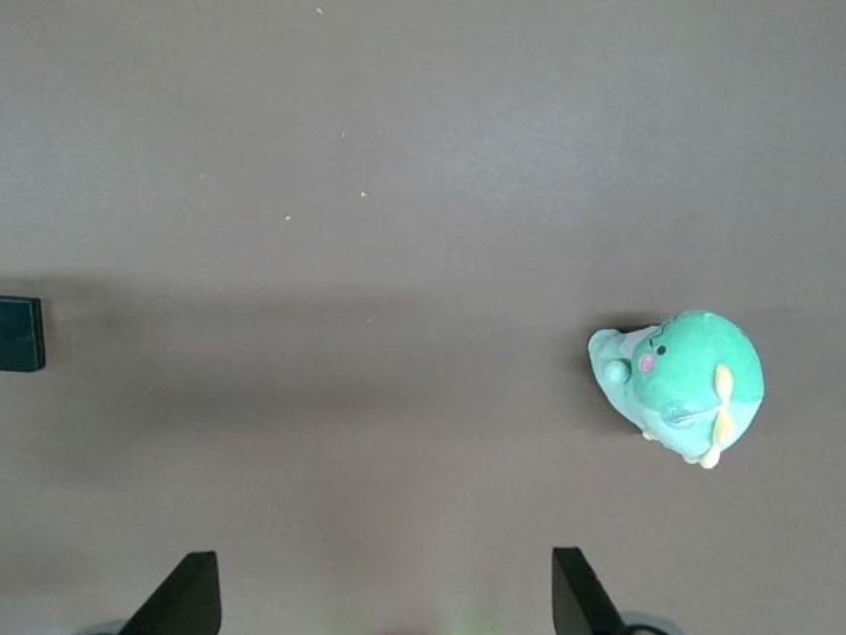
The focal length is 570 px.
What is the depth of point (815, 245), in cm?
59.1
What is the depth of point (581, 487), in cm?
66.5
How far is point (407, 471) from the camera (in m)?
0.666
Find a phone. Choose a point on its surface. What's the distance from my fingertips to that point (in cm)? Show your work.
Where the fingertips would meet: at (386, 559), depth: about 16.4 cm
Phone: at (8, 332), depth: about 61.9 cm
Ahead = object depth - fingertip depth = 61.9 - 16.4 = 45.5 cm
Right of the fingertips: about -44.8 cm
Down from the fingertips: about -8.3 cm
Distance = sqrt(ahead^2 + right^2 + down^2) = sqrt(45.5^2 + (-44.8)^2 + (-8.3)^2) = 64.4 cm
